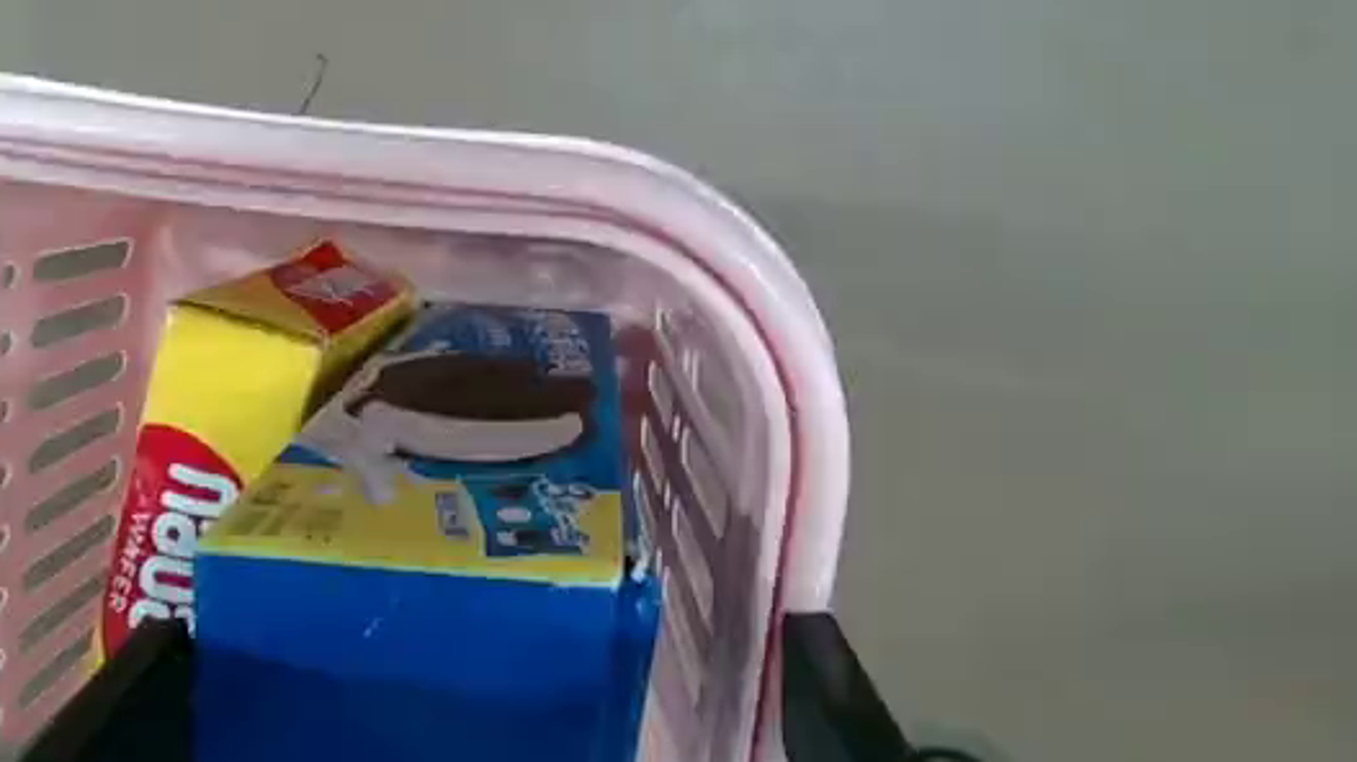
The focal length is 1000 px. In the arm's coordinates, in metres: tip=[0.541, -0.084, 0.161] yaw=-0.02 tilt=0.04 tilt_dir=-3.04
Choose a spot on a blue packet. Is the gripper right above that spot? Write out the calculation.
Blue packet: pixel (418, 678)
Where the gripper would land: (497, 621)
Offset right in the image ≈ -0.009 m
Offset up in the image ≈ 0.001 m
Image right, in the arm's axes = (cos(yaw), sin(yaw)) = (cos(-0.02), sin(-0.02)) = (1.000, -0.020)
Image up, in the arm's axes = (-sin(yaw), cos(yaw)) = (0.020, 1.000)
Move = offset right × image right + offset up × image up = -0.009 × (1.000, -0.020) + 0.001 × (0.020, 1.000) = (-0.009, 0.001) m
Goal = tip + move = (0.541, -0.084) + (-0.009, 0.001) = (0.532, -0.083) m
Distance to move = √((-0.009)² + 0.001²) = 0.009 m
Lined up (within 0.02 m)? 0.009 < 0.02, so yes
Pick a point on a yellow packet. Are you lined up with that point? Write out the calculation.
Yellow packet: pixel (215, 449)
Where the gripper would land: (497, 621)
Offset right in the image ≈ -0.069 m
Offset up in the image ≈ 0.008 m
Image right, in the arm's axes = (cos(yaw), sin(yaw)) = (cos(-0.02), sin(-0.02)) = (1.000, -0.020)
Image up, in the arm's axes = (-sin(yaw), cos(yaw)) = (0.020, 1.000)
Move = offset right × image right + offset up × image up = -0.069 × (1.000, -0.020) + 0.008 × (0.020, 1.000) = (-0.069, 0.009) m
Goal = tip + move = (0.541, -0.084) + (-0.069, 0.009) = (0.472, -0.075) m
Distance to move = √((-0.069)² + 0.009²) = 0.070 m
Lined up (within 0.02 m)? 0.070 ≥ 0.02, so no
